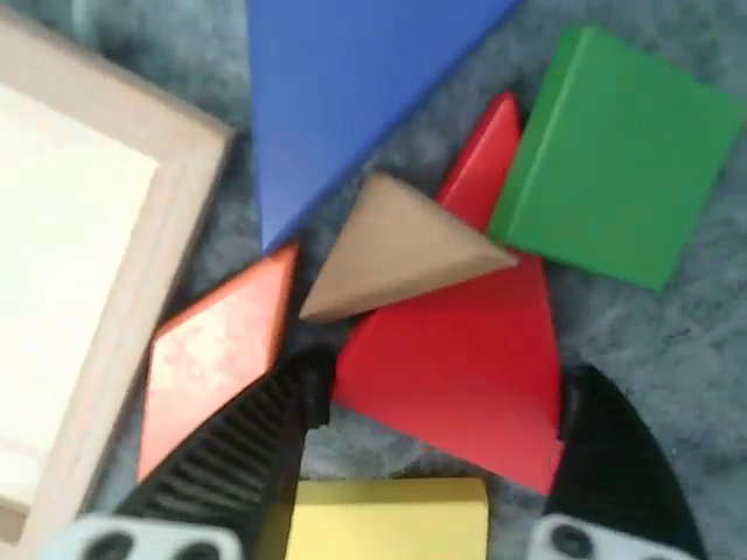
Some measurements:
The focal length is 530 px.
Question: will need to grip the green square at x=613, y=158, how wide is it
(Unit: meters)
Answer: 0.035 m.

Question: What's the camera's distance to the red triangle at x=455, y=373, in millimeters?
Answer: 109 mm.

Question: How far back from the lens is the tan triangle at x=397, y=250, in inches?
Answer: 3.4 in.

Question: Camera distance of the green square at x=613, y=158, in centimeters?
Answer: 8.7 cm.

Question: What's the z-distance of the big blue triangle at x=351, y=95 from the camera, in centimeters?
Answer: 8.7 cm.

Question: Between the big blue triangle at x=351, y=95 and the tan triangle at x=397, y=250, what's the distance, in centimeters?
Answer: 2.6 cm.

